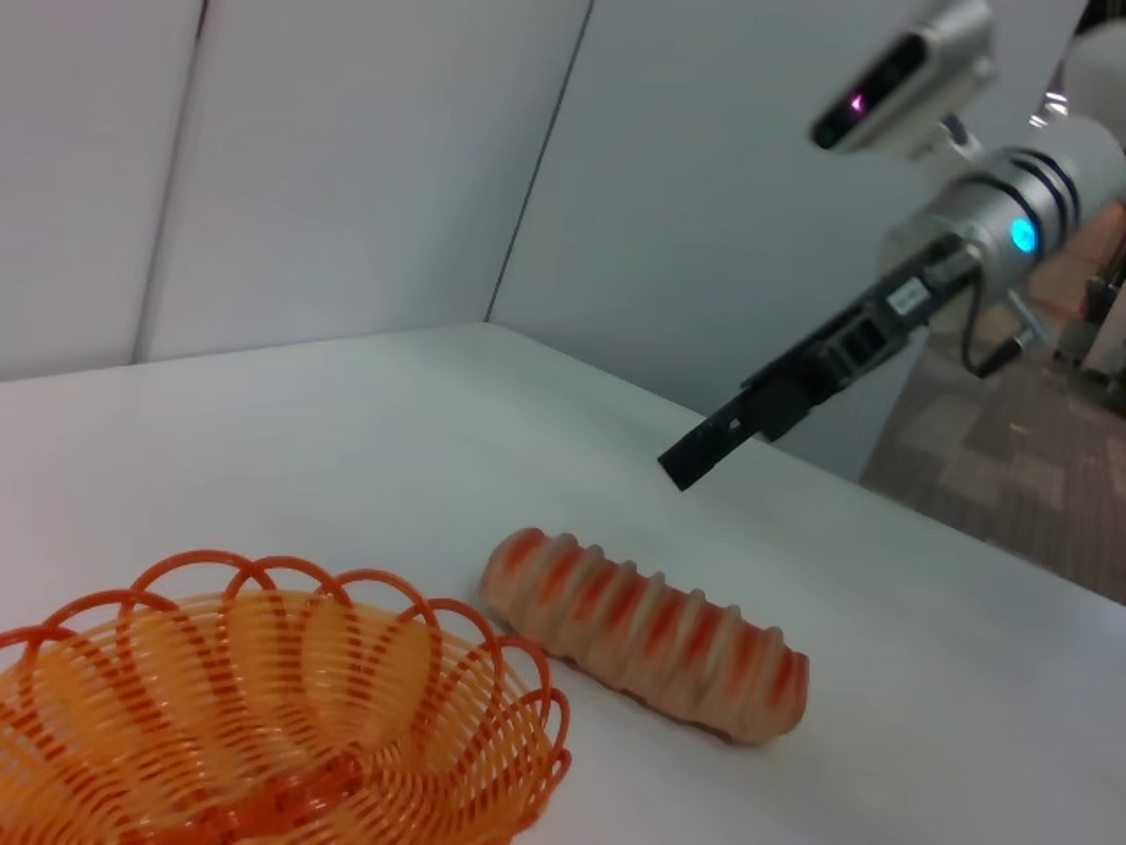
### I want the one farther from the camera, the basket located at column 268, row 713 or the bread located at column 681, row 652.
The bread.

### How long is the bread located at column 681, row 652 physically?
Around 13.7 centimetres.

### More than 10 centimetres wide: is that true of the bread located at column 681, row 652?
Nope.

### I need the actual distance from the basket located at column 268, row 713 to the bread located at column 681, row 652, not the on-screen one.
Around 16.2 centimetres.

